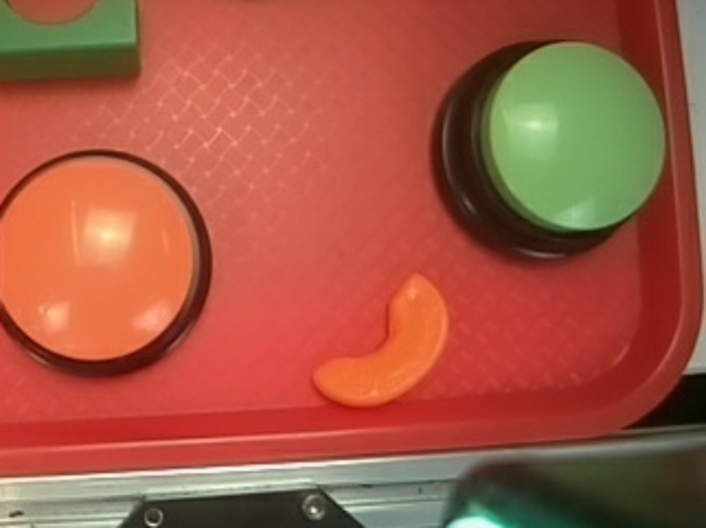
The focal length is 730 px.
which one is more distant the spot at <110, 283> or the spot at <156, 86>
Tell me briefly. The spot at <156, 86>.
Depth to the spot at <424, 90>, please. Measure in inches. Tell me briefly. 12.5 inches, roughly.
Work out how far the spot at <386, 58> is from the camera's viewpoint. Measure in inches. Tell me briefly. It's 12.4 inches away.
